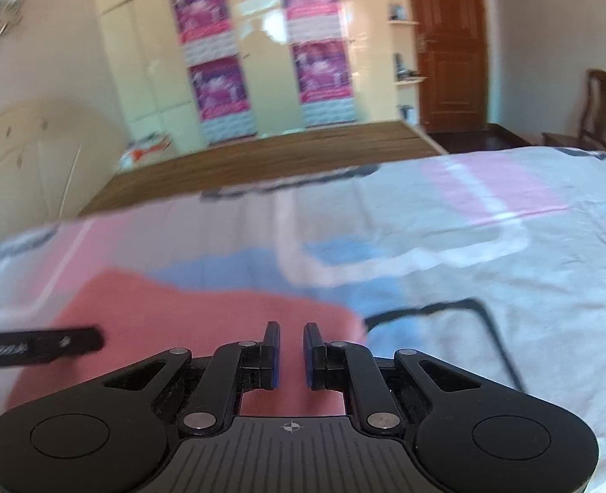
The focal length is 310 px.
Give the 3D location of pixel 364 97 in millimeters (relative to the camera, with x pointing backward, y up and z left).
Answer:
(-2125, 1118, -468)

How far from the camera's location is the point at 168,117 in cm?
207.7

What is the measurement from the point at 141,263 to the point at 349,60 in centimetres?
218.9

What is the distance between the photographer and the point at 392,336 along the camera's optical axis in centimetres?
20.8

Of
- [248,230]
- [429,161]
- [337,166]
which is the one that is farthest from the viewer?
[337,166]

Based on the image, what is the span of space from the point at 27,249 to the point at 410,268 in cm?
63.7

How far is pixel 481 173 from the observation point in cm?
36.3

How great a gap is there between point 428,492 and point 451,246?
263 millimetres

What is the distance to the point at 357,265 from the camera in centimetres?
26.9

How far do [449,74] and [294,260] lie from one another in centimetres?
300.1

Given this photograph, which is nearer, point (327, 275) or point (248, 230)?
point (327, 275)

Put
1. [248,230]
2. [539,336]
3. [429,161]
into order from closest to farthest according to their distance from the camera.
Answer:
[539,336] → [248,230] → [429,161]

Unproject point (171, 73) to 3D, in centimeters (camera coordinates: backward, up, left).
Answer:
(-188.4, 127.9, 94.8)

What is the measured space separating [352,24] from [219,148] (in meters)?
1.305

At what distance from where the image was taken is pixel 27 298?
1.011 ft

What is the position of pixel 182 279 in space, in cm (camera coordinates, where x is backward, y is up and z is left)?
(-29.2, -3.2, 12.0)

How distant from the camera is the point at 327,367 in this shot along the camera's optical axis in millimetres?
93

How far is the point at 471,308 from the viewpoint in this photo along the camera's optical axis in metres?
0.212

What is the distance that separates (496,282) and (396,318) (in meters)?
0.096

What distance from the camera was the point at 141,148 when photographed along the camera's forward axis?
6.439 ft

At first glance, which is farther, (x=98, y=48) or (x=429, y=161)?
(x=98, y=48)

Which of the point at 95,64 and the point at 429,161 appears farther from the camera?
the point at 95,64

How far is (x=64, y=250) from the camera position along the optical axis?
38.9 cm
